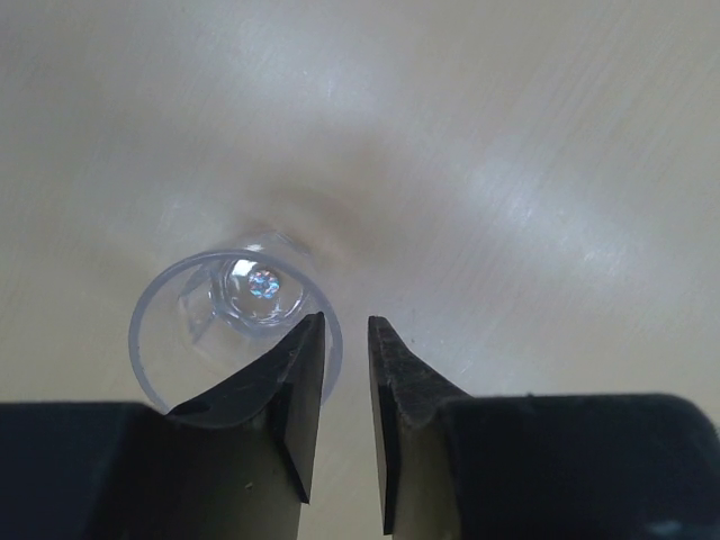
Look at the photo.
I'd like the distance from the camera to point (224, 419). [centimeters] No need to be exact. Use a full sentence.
Along the camera's viewing axis, point (224, 419) is 7cm out.
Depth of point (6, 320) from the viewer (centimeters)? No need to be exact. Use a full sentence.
The distance from the camera to point (6, 320) is 20cm.
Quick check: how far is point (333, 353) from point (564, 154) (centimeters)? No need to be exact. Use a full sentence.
Between point (333, 353) and point (564, 154), the distance is 14cm.
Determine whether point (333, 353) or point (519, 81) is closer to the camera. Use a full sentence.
Of point (519, 81) and point (333, 353), the one nearer the lens is point (519, 81).
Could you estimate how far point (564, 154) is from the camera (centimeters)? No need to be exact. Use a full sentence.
Point (564, 154) has a depth from the camera of 19cm.
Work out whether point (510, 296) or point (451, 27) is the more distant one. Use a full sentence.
Comparing how far point (510, 296) and point (451, 27) are from the camera, the farther is point (510, 296).
